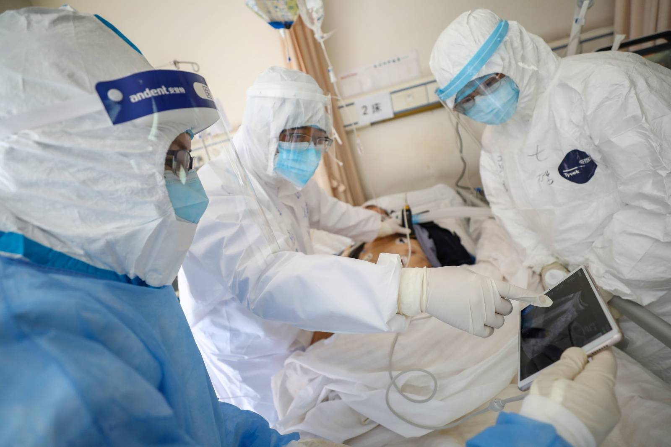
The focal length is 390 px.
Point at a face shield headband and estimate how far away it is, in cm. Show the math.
Position in the image: (474, 63)
Edge pixels: (441, 101), (507, 22)
Apparent span = sqrt((507 - 441)^2 + (101 - 22)^2) = 103 px
Real span: about 21.6 cm
Distance = focal length * real span / apparent span = 390 * 21.6 / 103 = 81.8 cm
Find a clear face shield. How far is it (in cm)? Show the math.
Position in the image: (482, 89)
Edge pixels: (474, 119), (502, 20)
Apparent span = sqrt((502 - 474)^2 + (119 - 20)^2) = 103 px
Real span: about 22.4 cm
Distance = focal length * real span / apparent span = 390 * 22.4 / 103 = 84.8 cm
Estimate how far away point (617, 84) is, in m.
0.69
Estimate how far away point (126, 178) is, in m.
0.48
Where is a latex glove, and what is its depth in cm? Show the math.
Position in the image: (461, 297)
Edge pixels: (399, 289), (549, 305)
Apparent span = sqrt((549 - 399)^2 + (305 - 289)^2) = 151 px
Real span: about 22.6 cm
Distance = focal length * real span / apparent span = 390 * 22.6 / 151 = 58.4 cm
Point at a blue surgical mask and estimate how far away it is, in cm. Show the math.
Position in the image: (496, 104)
Edge pixels: (474, 119), (518, 87)
Apparent span = sqrt((518 - 474)^2 + (119 - 87)^2) = 54 px
Real span: about 11.9 cm
Distance = focal length * real span / apparent span = 390 * 11.9 / 54 = 85.9 cm
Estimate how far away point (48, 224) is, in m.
0.45
